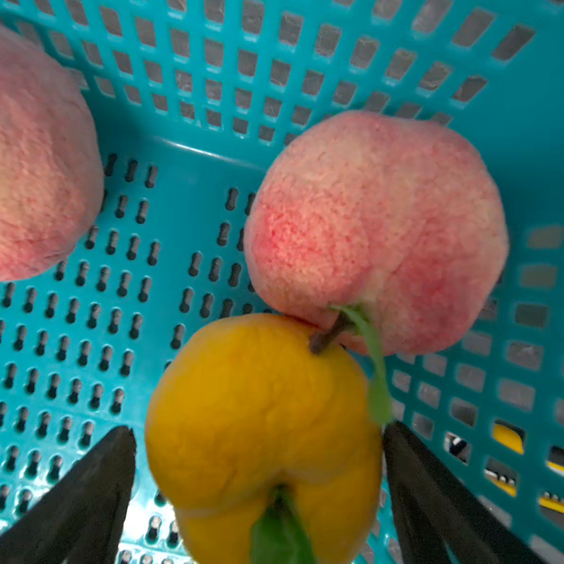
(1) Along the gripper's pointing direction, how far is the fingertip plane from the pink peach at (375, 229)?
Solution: 10 millimetres along the approach axis.
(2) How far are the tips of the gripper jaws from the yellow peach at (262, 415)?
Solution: 26 millimetres from the fingertips.
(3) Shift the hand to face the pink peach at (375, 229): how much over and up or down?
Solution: Move 28 millimetres to the right and 63 millimetres up to align with the pink peach at (375, 229).
